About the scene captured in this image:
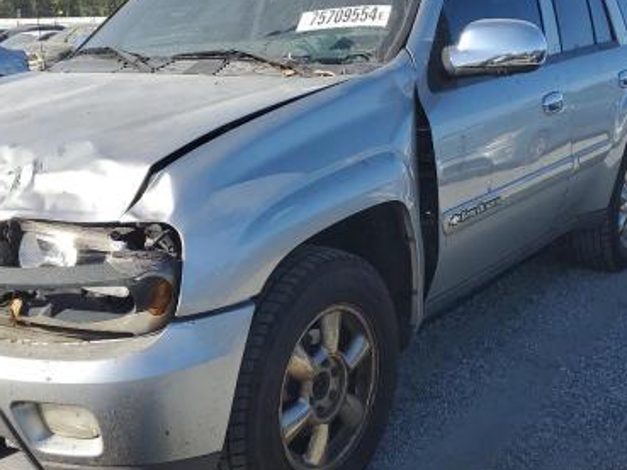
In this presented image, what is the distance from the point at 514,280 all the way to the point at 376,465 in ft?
7.40

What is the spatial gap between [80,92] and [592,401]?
2.34m

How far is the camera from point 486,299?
455 centimetres

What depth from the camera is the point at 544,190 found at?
3.75 m

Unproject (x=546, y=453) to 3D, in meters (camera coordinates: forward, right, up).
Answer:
(2.96, 0.83, -0.78)

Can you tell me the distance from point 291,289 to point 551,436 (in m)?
1.41

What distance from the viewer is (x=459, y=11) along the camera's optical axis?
125 inches

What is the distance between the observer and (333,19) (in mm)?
3045

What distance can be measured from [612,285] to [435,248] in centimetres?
221

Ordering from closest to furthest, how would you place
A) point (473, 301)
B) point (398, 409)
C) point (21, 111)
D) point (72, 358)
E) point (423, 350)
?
point (72, 358)
point (21, 111)
point (398, 409)
point (423, 350)
point (473, 301)

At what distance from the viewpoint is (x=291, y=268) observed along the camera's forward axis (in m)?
2.29

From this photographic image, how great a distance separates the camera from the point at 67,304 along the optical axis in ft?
6.49

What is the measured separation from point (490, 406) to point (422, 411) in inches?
11.2

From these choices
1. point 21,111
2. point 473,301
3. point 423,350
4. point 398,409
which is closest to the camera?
point 21,111

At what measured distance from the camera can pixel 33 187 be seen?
205cm

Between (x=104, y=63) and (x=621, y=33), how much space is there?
9.50 feet

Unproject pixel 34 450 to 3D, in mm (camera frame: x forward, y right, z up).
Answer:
(2002, -707, -548)

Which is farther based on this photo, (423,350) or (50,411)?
(423,350)

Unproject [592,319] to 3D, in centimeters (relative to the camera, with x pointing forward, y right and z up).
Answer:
(425, 142, -43)

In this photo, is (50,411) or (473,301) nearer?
(50,411)

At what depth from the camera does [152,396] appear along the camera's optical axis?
191 centimetres

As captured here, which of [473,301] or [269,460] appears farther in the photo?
[473,301]

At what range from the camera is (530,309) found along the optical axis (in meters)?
4.38
